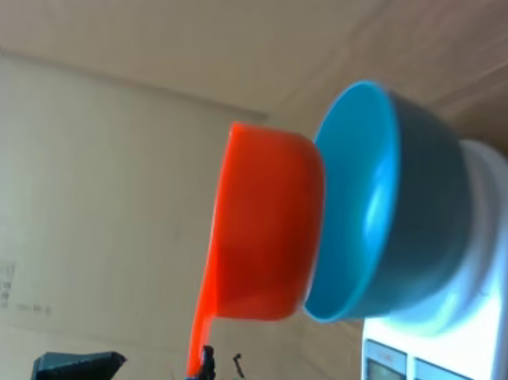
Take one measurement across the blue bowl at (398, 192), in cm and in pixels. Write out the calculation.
True size ≈ 12.9 cm
Edge pixels: (385, 313), (397, 96)
Size in pixels = sqrt((397 - 385)^2 + (313 - 96)^2) = 217 px
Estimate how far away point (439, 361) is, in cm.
30.5
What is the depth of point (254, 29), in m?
0.683
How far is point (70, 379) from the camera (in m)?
0.415
